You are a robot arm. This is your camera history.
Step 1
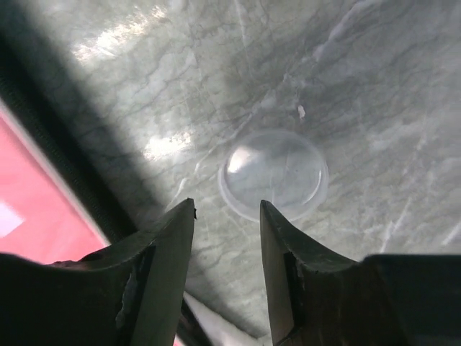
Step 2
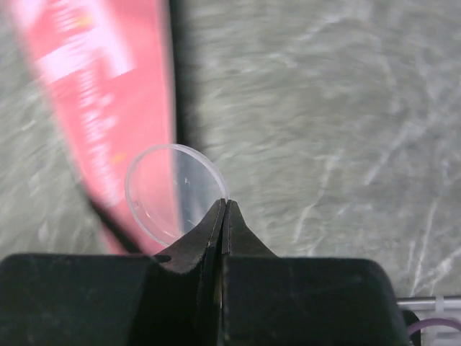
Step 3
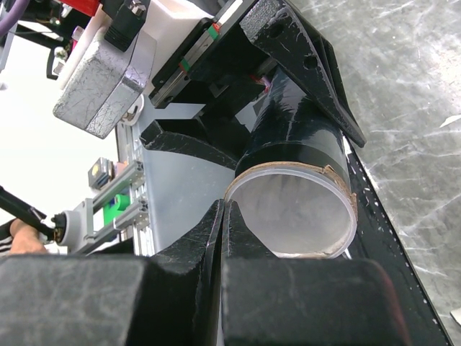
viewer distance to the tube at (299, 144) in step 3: 14.2 centimeters
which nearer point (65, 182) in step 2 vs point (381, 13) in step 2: point (381, 13) in step 2
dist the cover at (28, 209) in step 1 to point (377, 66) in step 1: 20.3 centimeters
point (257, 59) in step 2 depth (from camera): 31.3 centimeters
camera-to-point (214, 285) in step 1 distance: 24.0 centimeters
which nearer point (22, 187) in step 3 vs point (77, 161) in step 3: point (22, 187) in step 3
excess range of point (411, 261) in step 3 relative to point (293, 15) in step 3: 20.8 centimeters
